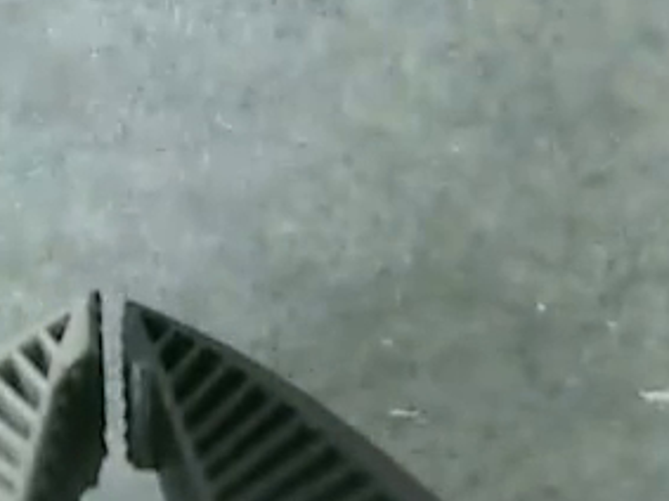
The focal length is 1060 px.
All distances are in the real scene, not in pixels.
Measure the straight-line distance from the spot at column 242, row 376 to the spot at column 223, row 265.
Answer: Roughly 89 millimetres.
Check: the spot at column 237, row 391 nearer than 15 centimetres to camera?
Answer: yes
